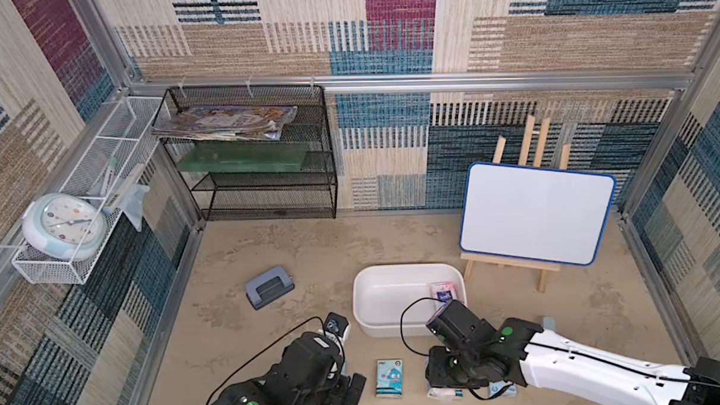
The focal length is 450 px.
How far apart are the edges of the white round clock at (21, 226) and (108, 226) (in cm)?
10.5
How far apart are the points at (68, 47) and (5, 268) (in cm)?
42.1
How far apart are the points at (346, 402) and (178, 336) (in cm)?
50.8
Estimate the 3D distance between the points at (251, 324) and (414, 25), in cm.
71.9
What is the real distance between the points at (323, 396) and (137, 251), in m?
0.610
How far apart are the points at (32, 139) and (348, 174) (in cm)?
64.3
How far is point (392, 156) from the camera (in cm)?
113.4
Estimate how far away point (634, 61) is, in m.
0.953
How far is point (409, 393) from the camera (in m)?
0.902
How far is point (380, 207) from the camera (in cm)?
125.3
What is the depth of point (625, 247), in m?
1.158
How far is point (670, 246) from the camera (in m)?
1.091
